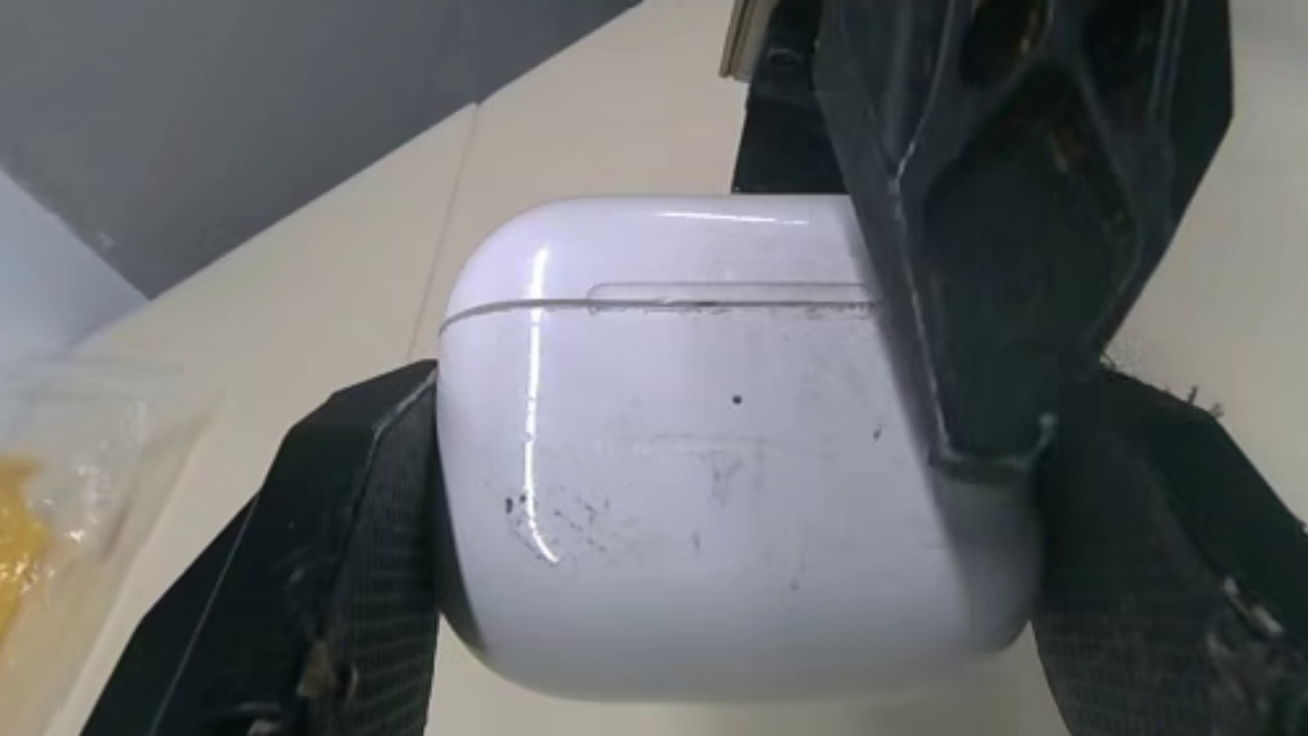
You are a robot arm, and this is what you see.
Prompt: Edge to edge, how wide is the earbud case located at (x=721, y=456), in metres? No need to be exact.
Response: 0.04 m

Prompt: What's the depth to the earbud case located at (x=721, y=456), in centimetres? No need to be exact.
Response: 8 cm

